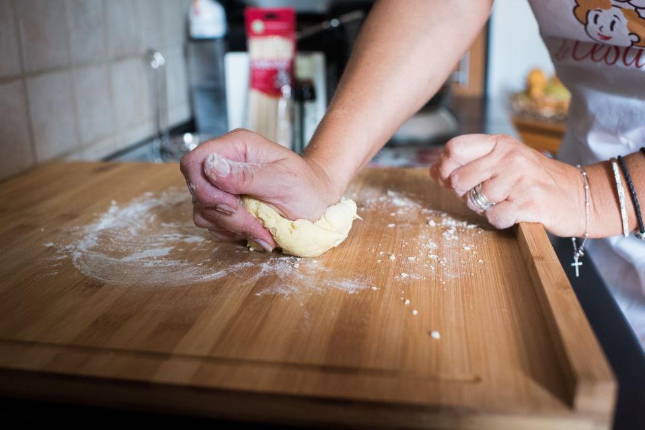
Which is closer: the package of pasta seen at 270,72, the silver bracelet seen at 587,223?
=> the silver bracelet
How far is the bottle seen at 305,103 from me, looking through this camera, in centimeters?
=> about 150.9 centimeters
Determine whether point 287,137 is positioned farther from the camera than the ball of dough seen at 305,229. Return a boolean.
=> true
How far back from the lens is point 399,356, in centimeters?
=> about 75.3 centimeters
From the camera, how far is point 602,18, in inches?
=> about 39.3 inches
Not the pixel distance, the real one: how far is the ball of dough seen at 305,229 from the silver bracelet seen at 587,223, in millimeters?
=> about 306 millimeters
